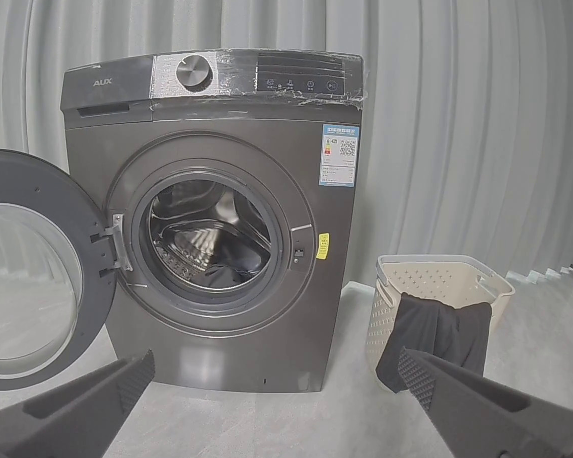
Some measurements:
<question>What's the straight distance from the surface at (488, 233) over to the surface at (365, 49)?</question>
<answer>107.5 cm</answer>
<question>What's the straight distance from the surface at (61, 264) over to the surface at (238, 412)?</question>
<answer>58.0 cm</answer>
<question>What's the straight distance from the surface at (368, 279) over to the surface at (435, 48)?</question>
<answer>108.8 cm</answer>
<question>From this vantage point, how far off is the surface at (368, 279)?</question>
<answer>124.9 cm</answer>
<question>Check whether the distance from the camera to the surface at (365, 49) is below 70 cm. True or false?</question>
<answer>false</answer>
